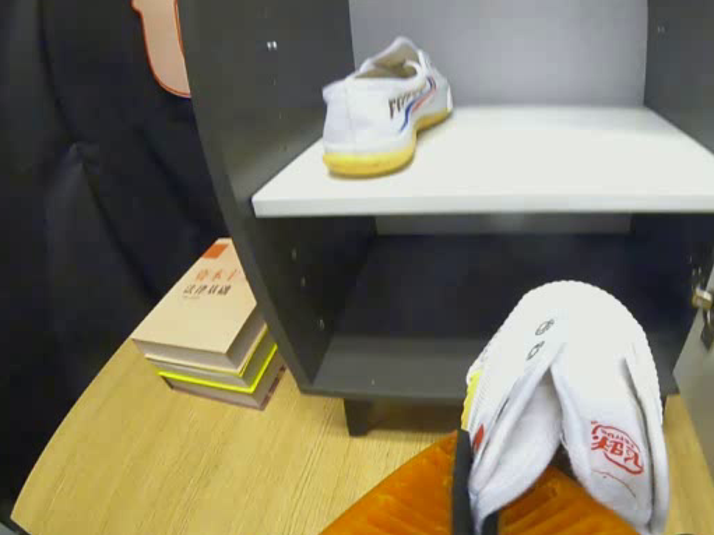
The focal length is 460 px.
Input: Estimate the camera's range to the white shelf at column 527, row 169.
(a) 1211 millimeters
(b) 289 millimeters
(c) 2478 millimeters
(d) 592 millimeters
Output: b
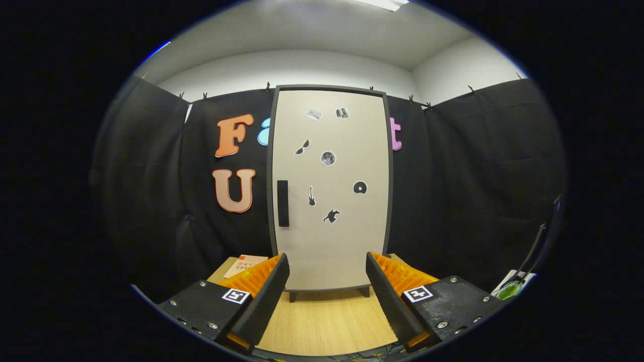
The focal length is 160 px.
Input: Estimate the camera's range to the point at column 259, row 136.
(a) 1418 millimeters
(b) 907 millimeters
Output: b
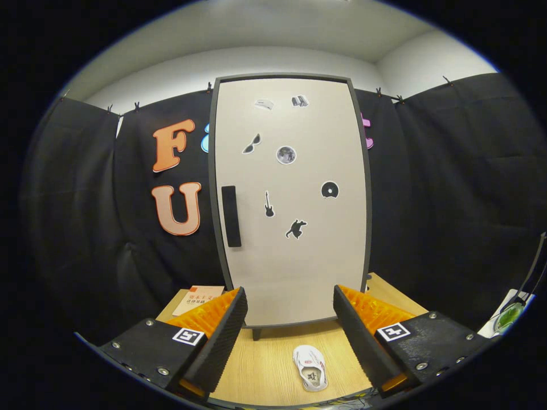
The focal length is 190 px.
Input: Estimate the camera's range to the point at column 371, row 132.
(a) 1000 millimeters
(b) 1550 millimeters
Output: a
